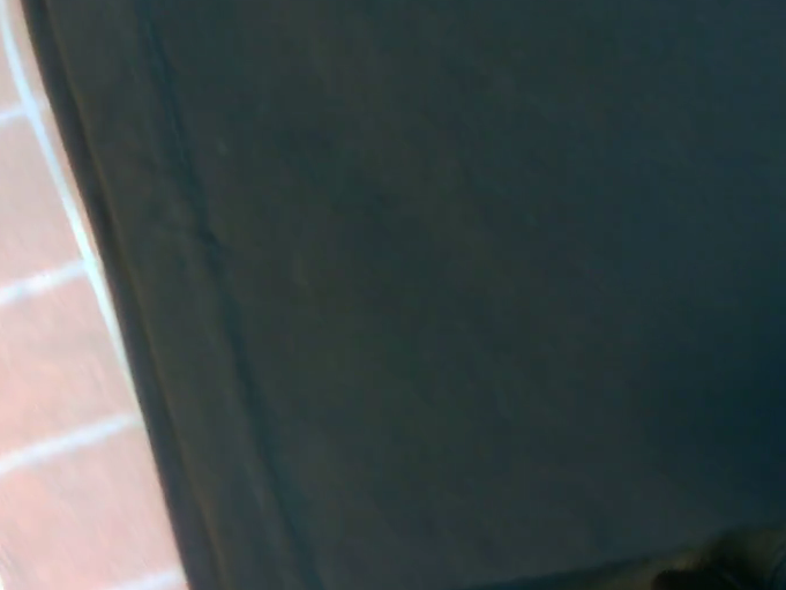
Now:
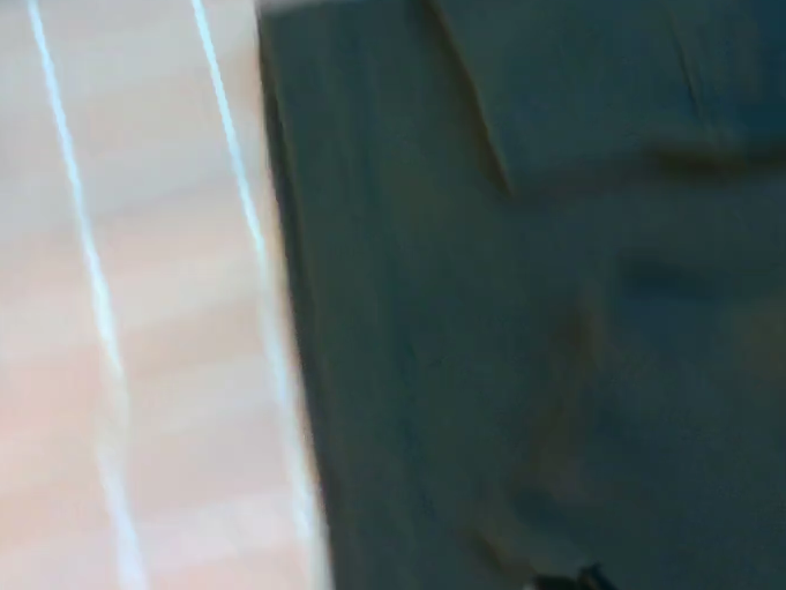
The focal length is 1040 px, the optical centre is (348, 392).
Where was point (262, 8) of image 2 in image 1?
out of view
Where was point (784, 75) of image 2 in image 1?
out of view
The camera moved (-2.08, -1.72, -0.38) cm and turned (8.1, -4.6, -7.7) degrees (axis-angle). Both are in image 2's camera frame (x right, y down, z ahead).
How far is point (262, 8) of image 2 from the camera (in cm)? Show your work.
Same point in image 1: out of view, so can't triangulate
Depth ~ 29.2 cm
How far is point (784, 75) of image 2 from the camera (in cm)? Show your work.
Same point in image 1: out of view, so can't triangulate
Depth ~ 26.8 cm
